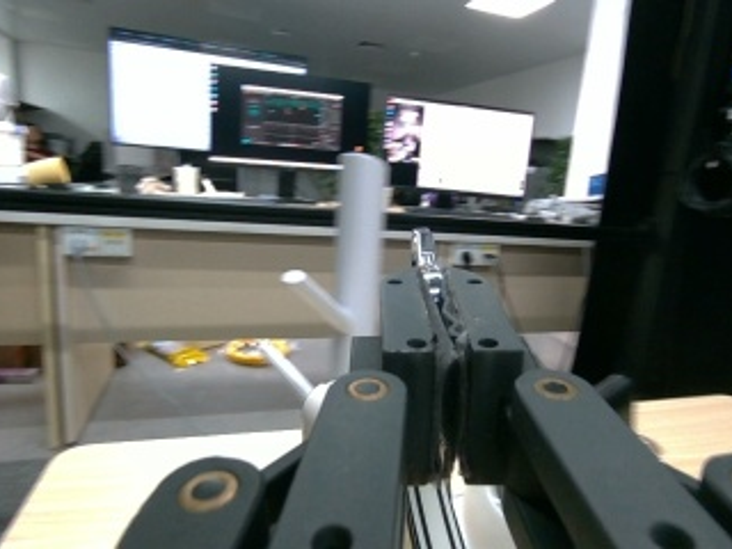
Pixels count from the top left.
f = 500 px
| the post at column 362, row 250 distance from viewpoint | 212 mm. |
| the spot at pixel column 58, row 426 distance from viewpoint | 1547 mm. |
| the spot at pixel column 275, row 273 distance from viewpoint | 1568 mm. |
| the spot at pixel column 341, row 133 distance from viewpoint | 1844 mm. |
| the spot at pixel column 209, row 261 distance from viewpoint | 1531 mm. |
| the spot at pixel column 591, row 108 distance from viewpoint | 1955 mm. |
